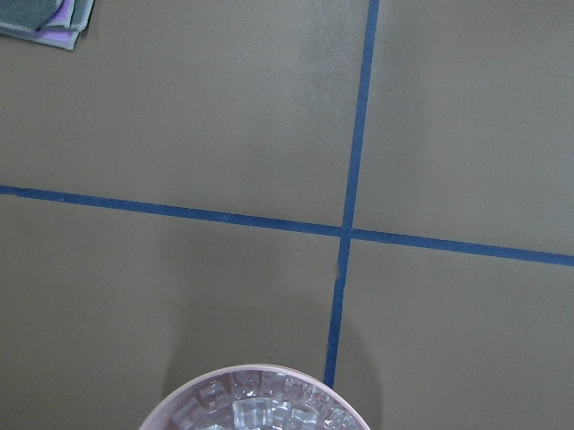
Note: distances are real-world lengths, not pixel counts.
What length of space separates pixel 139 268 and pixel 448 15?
0.404 metres

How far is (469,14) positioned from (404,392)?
37.9 cm

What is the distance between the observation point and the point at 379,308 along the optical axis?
0.395 meters

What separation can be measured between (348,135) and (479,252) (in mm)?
169

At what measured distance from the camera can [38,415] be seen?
400mm

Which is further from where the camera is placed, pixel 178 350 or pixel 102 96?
pixel 102 96

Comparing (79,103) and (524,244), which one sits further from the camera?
(79,103)

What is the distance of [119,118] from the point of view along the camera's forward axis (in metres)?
0.430

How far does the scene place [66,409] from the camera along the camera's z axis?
0.399 m

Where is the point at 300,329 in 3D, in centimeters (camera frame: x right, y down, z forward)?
(1.2, 11.1, 39.7)

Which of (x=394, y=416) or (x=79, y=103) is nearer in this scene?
(x=394, y=416)

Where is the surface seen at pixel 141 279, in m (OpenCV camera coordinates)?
(-0.145, 0.066, 0.410)

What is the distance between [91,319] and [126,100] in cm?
22.5

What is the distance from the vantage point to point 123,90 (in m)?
0.433

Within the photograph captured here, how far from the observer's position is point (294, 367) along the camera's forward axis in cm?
39.3

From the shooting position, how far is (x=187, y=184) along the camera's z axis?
1.373 feet

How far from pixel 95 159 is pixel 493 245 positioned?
15.94 inches

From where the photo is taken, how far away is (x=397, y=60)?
0.421 m

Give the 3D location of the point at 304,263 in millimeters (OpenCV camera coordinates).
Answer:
(16, 49, 404)

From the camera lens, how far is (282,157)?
16.39 inches

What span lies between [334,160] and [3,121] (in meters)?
0.350
